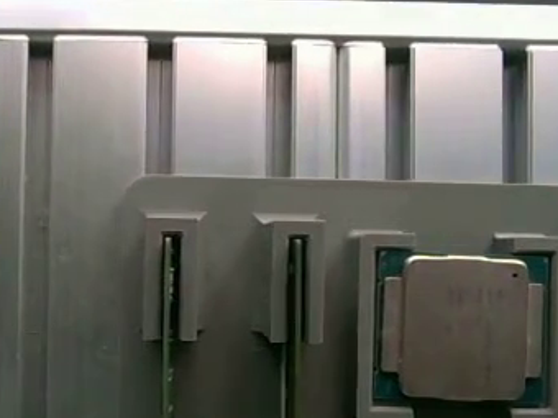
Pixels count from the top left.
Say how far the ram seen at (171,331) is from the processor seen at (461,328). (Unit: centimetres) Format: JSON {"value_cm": 8.7}
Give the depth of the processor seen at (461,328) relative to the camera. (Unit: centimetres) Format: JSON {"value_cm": 20.1}
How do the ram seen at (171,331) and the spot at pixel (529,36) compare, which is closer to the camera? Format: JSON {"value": "ram seen at (171,331)"}
